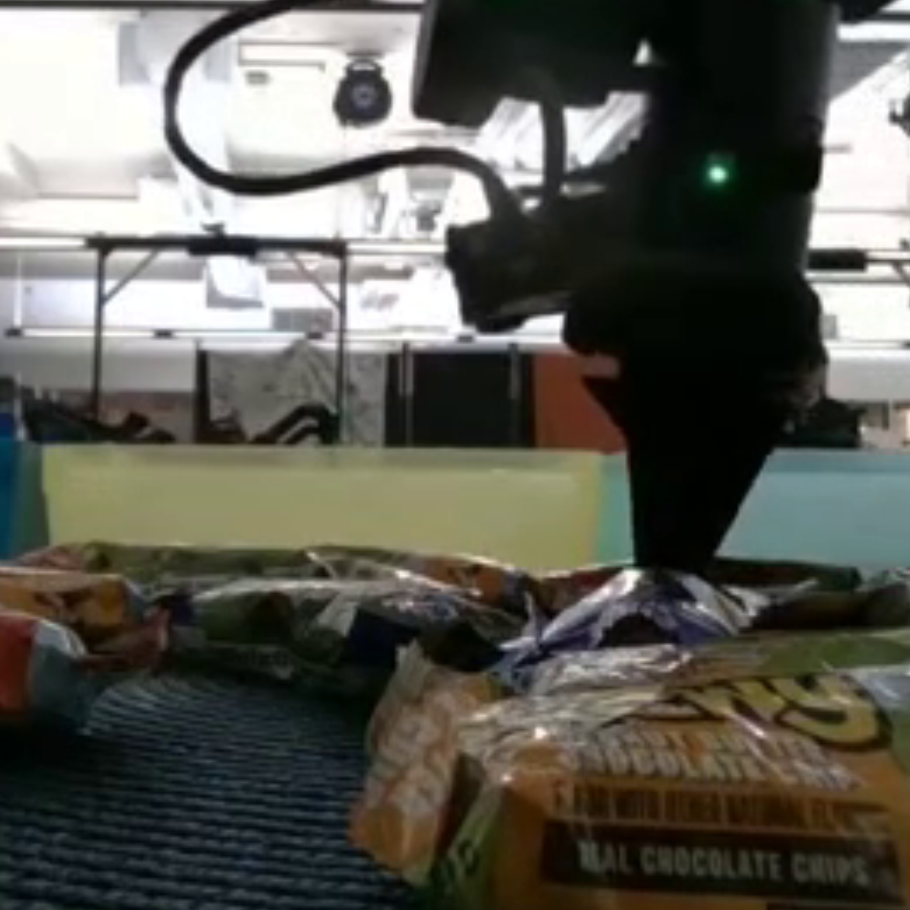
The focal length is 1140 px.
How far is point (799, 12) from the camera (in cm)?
34.0
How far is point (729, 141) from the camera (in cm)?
34.1
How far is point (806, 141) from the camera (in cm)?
34.4
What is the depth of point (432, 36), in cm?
34.7
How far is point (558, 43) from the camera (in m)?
0.34
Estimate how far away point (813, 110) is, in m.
0.34
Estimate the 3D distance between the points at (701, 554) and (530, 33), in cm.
16.4
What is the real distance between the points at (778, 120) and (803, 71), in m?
0.02
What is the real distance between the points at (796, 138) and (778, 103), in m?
0.01
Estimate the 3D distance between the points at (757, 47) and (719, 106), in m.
0.02
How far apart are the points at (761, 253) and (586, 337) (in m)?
0.09
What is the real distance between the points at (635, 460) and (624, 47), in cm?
12.4
